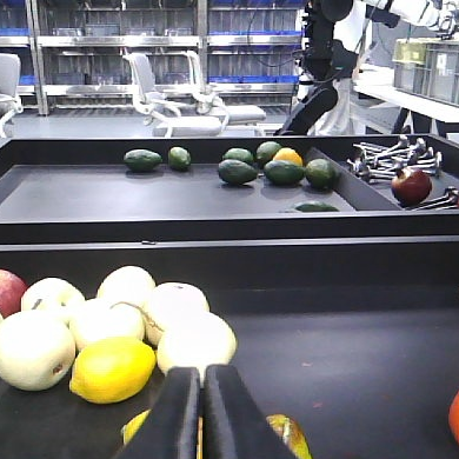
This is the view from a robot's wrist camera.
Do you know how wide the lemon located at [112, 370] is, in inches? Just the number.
3.2

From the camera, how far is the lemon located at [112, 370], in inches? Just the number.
22.7

